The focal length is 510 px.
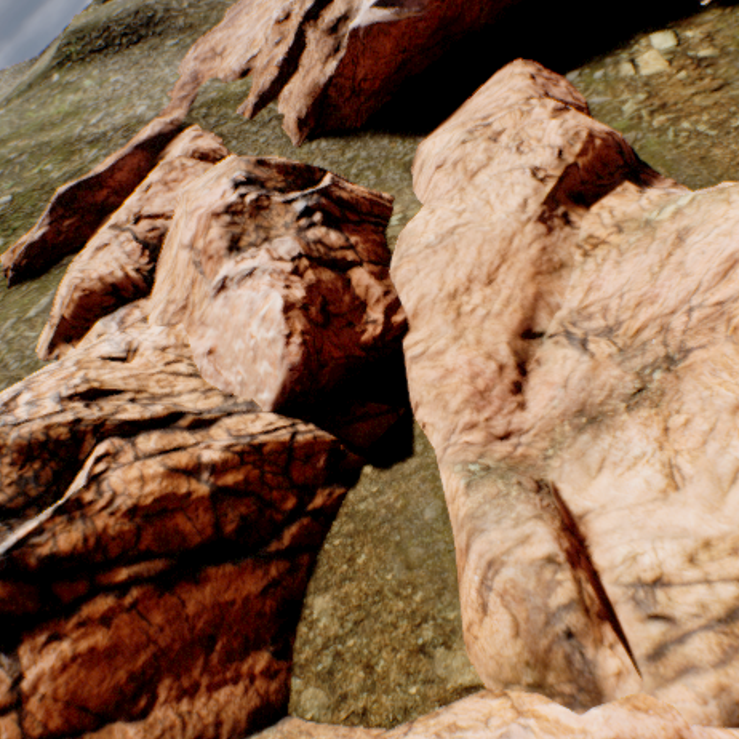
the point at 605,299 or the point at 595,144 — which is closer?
the point at 605,299

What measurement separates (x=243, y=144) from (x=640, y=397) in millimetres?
33171

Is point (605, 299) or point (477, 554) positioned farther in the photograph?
point (605, 299)

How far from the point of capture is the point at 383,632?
15.5m

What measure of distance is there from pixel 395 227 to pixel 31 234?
27931mm

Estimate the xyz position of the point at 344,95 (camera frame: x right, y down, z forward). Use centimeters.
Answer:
(-166, -1847, 3351)

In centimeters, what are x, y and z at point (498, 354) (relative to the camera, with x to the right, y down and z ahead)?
(470, -59, 1870)

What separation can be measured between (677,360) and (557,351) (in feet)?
12.7

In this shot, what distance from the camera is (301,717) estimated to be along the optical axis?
14.9 metres

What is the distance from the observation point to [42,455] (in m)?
16.7

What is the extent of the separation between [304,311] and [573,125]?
1417 centimetres

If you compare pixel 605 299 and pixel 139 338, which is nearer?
pixel 605 299

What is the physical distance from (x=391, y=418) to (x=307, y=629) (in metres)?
7.72

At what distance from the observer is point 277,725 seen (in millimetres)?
14661

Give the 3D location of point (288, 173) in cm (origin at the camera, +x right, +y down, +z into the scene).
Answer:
(-416, -1013, 2587)

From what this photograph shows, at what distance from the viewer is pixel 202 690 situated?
47.6 ft

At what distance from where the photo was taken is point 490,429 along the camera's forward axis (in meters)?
17.9

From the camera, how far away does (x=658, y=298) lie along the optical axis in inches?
630

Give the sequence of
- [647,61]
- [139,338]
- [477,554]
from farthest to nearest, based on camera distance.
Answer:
[647,61] > [139,338] > [477,554]

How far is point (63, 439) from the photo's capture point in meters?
16.9

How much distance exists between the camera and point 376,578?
16369mm

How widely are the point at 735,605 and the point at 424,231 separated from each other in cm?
1670

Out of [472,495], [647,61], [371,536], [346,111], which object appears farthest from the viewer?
[346,111]
